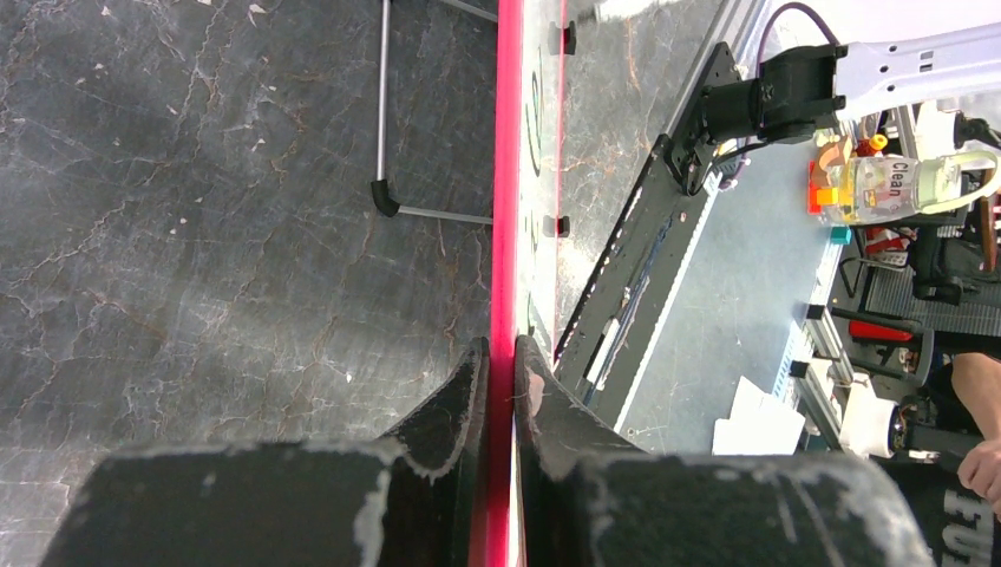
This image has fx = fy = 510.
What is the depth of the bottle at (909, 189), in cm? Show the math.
Actual size ≈ 9.3 cm
Edge pixels: (908, 158), (911, 215)
Size in pixels = √((911 − 908)² + (215 − 158)²) = 57 px
Depth = focal length × actual size ÷ size in pixels = 510 × 9.3 ÷ 57 = 83.2 cm
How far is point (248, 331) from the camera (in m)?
0.287
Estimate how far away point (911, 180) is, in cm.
82.0
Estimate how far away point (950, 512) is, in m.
0.772
